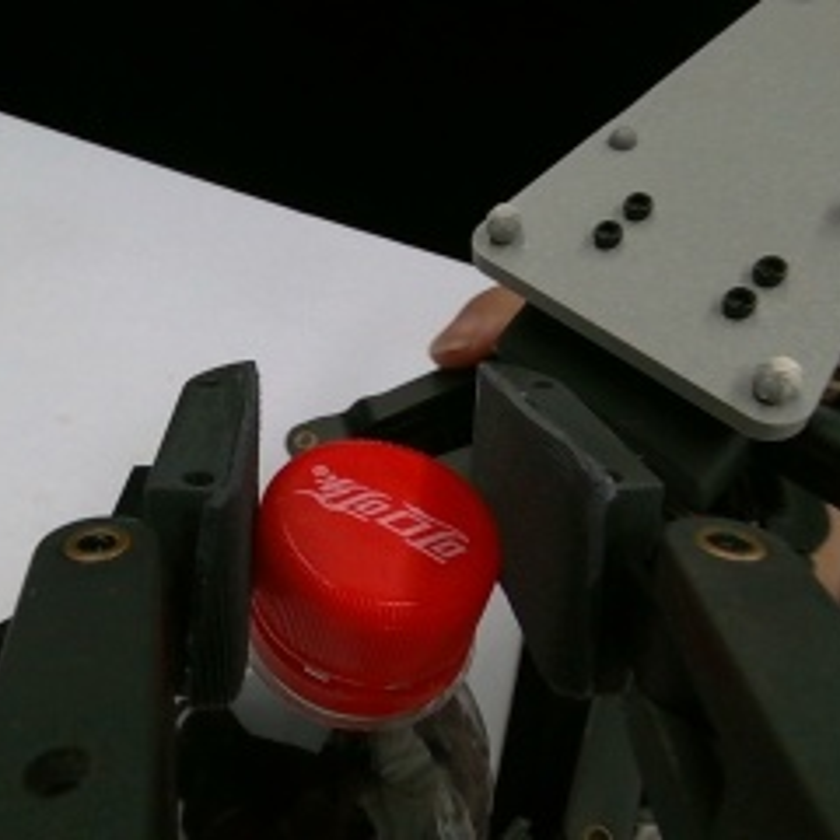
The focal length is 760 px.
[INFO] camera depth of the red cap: 9 centimetres
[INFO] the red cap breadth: 3 centimetres
